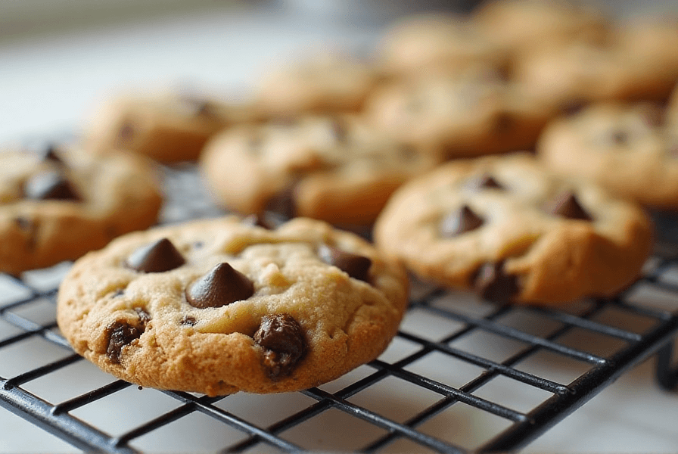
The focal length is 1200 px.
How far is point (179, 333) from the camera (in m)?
0.21
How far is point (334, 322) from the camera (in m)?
0.22
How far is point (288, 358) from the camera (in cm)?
21.1
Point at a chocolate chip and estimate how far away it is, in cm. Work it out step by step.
Position in the image: (219, 287)
Edges: (186, 296), (250, 281)
Span in pixels = sqrt((250 - 186)^2 + (296 - 281)^2) = 66 px
Real span: about 1.2 cm
Distance from the camera = focal length * real span / span in pixels = 1200 * 1.2 / 66 = 21.8 cm
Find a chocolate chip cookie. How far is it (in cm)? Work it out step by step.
Position in the image: (233, 304)
Edges: (57, 310), (405, 301)
Span in pixels = sqrt((405 - 57)^2 + (310 - 301)^2) = 348 px
Real span: about 6.4 cm
Distance from the camera = focal length * real span / span in pixels = 1200 * 6.4 / 348 = 22.1 cm
